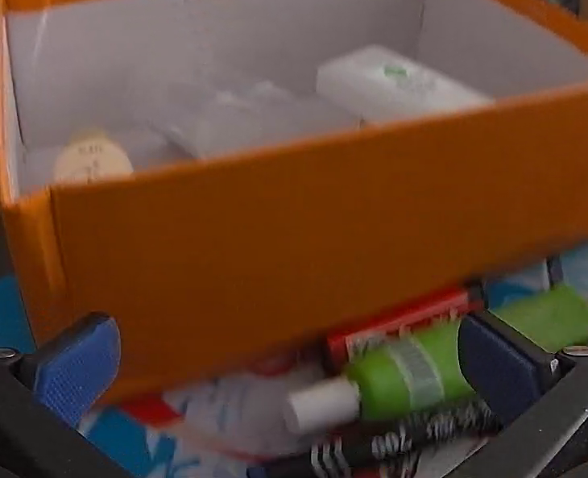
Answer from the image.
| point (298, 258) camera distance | 20.2 cm |
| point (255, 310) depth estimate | 21.1 cm |
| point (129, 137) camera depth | 35.4 cm |
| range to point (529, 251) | 27.3 cm |
